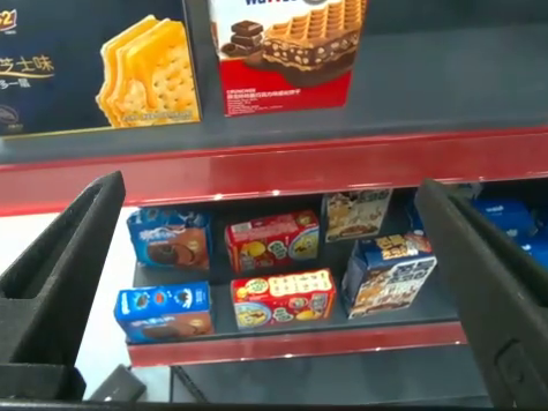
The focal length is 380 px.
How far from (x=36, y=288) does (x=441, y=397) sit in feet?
3.409

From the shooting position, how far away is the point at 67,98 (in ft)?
0.848

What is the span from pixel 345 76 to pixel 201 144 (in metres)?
0.117

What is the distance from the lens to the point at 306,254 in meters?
0.636

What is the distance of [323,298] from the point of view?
56.8 centimetres

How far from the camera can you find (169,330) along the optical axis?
1.821ft

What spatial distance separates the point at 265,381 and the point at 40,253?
950 millimetres

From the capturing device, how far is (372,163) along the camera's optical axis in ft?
0.975

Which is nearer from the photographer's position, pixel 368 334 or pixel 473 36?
pixel 473 36

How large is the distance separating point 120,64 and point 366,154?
185 millimetres

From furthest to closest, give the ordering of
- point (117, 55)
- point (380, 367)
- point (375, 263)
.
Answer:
1. point (380, 367)
2. point (375, 263)
3. point (117, 55)

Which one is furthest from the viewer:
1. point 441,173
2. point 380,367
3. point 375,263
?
point 380,367

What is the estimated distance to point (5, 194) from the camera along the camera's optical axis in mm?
274

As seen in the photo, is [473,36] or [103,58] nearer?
[103,58]

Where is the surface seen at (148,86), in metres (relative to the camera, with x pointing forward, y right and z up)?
(0.260, -0.088, 0.083)

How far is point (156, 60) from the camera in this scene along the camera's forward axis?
247 mm

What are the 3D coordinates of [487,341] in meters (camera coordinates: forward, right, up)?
(0.094, 0.050, -0.032)

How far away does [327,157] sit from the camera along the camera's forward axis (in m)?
0.289

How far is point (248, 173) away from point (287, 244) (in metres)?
0.342

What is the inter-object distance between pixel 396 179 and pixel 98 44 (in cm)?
23.4

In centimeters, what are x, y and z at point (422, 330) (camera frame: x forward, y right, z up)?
(61.4, 23.2, -19.6)

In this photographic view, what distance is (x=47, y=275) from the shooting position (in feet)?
0.273

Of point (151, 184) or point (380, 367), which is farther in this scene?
point (380, 367)
